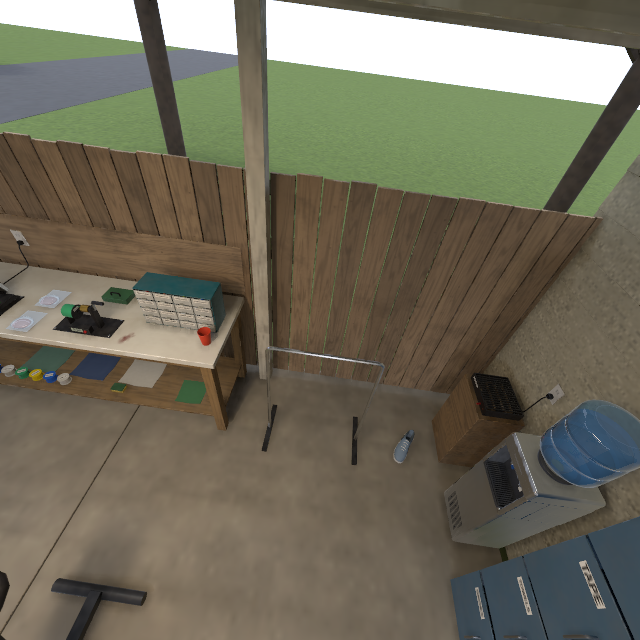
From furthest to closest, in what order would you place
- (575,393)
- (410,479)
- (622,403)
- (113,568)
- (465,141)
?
1. (465,141)
2. (410,479)
3. (113,568)
4. (575,393)
5. (622,403)

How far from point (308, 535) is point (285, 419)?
0.834 meters

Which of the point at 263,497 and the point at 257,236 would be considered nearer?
the point at 257,236

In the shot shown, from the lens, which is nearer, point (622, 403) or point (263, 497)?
point (622, 403)

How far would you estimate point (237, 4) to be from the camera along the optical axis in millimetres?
1152

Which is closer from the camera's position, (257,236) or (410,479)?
(257,236)

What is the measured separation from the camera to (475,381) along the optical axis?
2.098m

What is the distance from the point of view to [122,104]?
9.919 metres

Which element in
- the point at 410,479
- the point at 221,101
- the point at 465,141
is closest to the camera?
the point at 410,479

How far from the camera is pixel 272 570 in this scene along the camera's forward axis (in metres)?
1.845

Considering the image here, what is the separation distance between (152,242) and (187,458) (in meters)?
1.571

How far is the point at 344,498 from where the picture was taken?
7.113 ft

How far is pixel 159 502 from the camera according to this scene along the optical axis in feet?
6.699

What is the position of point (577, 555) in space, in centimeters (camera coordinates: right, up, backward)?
(91.1, -83.3, -107.6)

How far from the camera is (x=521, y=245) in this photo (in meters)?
1.801

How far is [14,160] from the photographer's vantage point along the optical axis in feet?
5.852

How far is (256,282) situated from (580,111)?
98.513ft

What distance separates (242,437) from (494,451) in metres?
1.754

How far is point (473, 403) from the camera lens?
2.026 metres

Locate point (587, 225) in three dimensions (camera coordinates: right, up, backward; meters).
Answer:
(1.478, 0.522, -1.681)

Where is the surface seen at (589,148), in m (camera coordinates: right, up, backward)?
(3.911, 2.489, -4.416)

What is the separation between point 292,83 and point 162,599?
21.610 m

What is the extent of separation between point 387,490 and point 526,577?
40.53 inches
